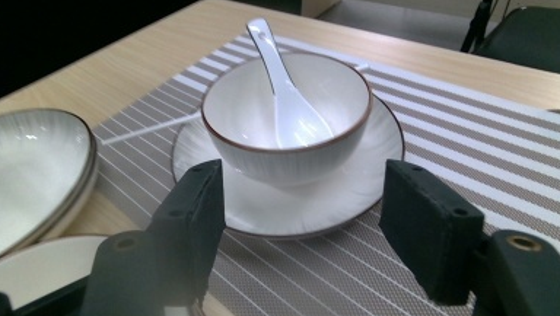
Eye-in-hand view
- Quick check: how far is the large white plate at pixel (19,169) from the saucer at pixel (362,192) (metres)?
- 0.307 metres.
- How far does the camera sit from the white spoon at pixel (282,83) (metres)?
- 0.249 metres.
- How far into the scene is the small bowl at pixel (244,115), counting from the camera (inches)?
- 10.1 inches.
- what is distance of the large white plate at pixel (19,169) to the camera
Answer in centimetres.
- 28.8 centimetres.
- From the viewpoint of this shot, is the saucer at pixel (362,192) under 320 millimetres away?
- Yes.
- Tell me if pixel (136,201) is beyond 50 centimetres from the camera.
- No.
